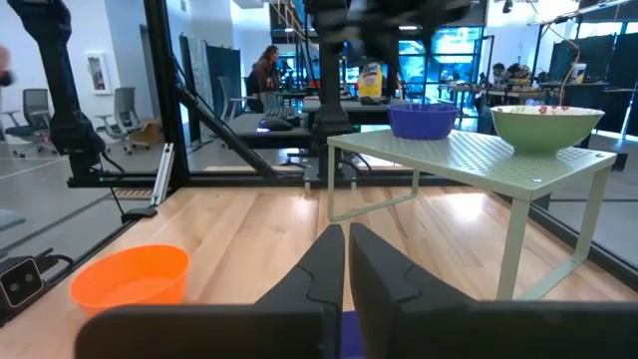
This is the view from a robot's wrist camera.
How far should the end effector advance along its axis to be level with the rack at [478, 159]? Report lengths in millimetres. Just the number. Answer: 278
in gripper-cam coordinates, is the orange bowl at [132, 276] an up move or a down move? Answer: down
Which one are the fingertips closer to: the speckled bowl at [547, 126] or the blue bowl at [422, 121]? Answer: speckled bowl
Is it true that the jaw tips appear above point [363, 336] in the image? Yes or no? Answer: Yes.
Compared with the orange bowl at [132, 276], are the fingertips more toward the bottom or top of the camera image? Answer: Top.
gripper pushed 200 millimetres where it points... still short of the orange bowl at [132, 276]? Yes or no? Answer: Yes.
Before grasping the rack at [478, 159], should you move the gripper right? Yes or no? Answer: Yes.
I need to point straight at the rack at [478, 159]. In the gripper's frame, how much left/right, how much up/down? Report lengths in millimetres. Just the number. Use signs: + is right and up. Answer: 184, -55
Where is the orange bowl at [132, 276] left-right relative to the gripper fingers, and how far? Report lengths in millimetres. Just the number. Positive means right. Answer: -242
